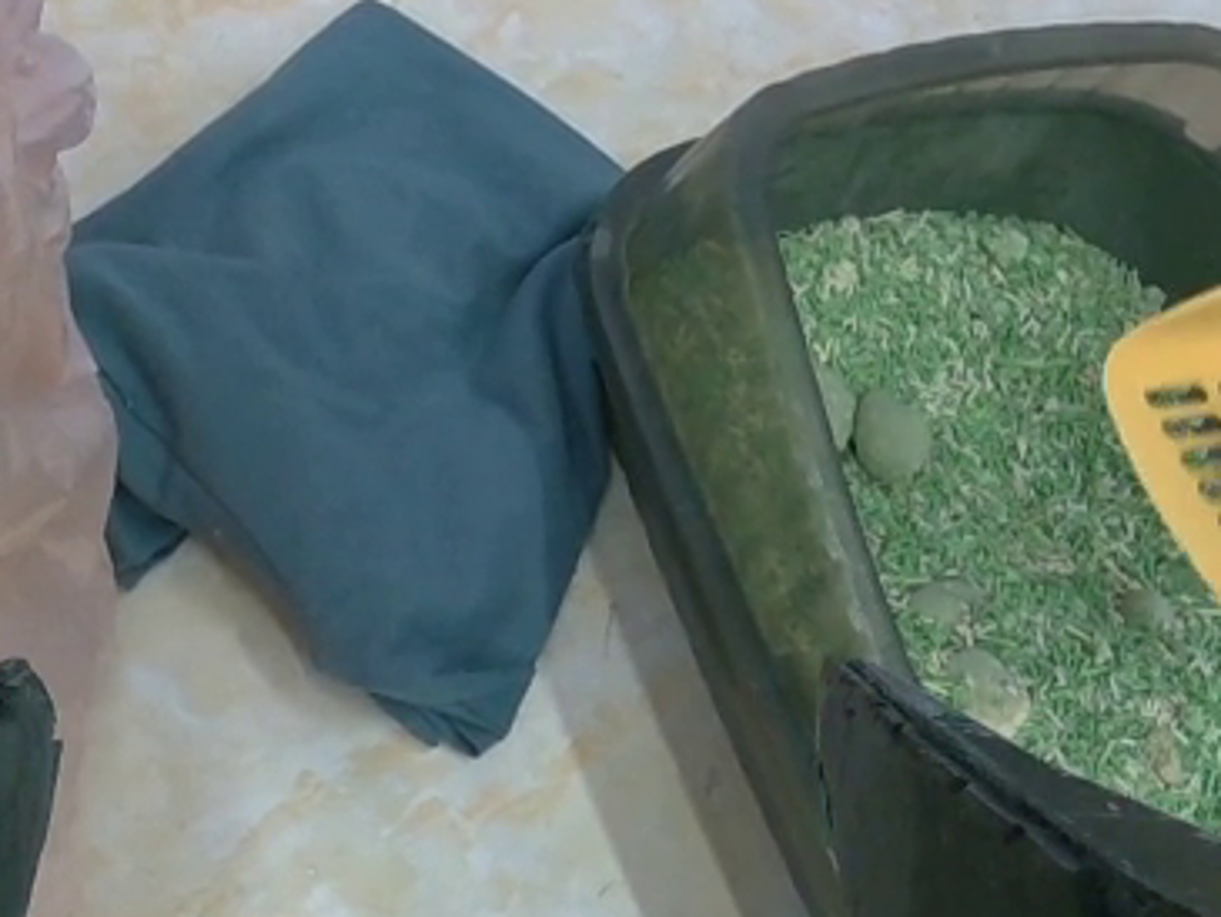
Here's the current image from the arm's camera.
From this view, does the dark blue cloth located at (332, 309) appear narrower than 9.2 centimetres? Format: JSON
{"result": false}
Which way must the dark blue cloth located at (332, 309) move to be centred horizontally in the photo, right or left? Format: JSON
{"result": "right"}
